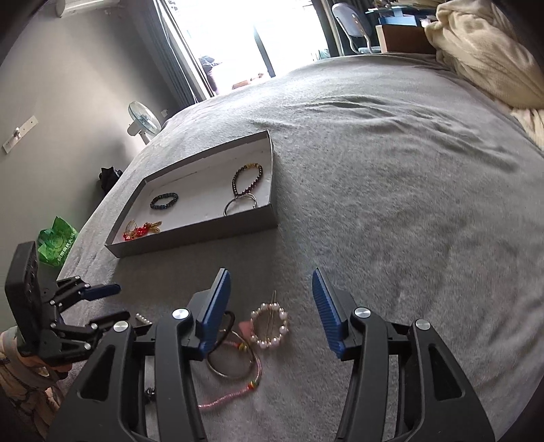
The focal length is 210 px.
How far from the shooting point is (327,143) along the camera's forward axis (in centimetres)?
30.5

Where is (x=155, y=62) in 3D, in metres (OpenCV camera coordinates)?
(-1.378, -1.945, 1.679)

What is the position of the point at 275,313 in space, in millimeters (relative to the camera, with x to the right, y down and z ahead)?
(5, 76, 166)

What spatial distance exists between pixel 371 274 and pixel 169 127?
39.70 inches

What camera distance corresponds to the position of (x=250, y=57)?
2155mm

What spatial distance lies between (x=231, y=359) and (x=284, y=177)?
0.229m

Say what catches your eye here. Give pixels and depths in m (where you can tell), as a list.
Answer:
- heaped cream throw [483, 58]
- bed [391, 177]: 0.219 m
- shallow grey tray [201, 238]: 0.246 m
- pink cord [238, 393]
- pearl ring [269, 325]

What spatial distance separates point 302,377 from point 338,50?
2640 millimetres

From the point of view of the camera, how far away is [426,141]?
0.242 m

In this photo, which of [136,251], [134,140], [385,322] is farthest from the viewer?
[134,140]

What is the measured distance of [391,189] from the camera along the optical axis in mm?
208

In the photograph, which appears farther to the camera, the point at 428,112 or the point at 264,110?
the point at 264,110

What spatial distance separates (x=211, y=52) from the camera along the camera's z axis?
211.9 centimetres

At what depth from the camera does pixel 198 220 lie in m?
0.289

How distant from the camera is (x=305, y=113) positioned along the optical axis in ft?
1.358

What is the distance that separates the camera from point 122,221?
32.7 cm

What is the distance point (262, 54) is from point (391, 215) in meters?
2.638

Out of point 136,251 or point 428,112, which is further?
point 428,112
